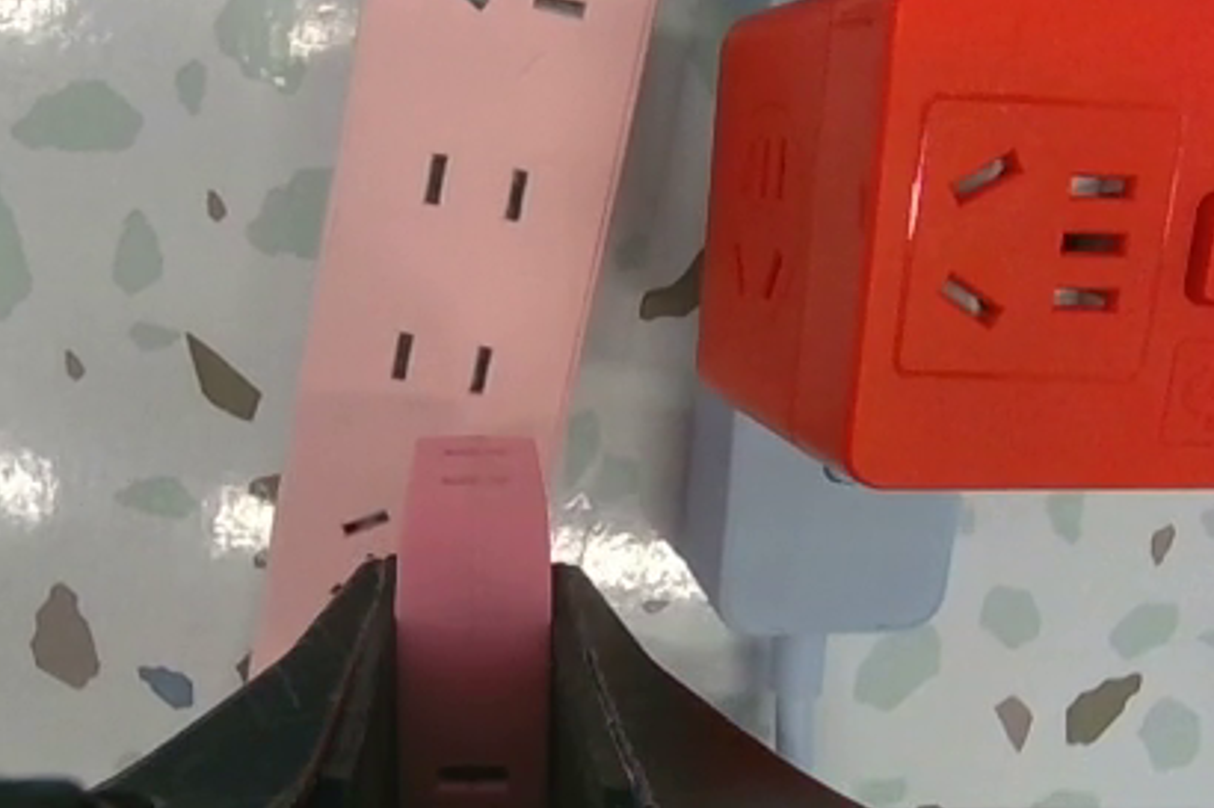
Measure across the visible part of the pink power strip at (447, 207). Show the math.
True size ≈ 4.2 cm
Endpoints: (335, 187), (603, 236)
Apparent size = √((603 - 335)² + (236 - 187)²) = 272 px
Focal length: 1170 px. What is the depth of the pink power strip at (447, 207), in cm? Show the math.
Depth = focal length × true size / apparent size = 1170 × 4.2 / 272 = 18.1 cm
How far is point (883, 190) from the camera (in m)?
0.127
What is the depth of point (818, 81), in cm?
14.2
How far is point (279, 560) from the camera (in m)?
0.191
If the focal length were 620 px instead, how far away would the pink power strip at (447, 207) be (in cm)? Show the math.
Depth = focal length × true size / apparent size = 620 × 4.2 / 272 = 9.6 cm
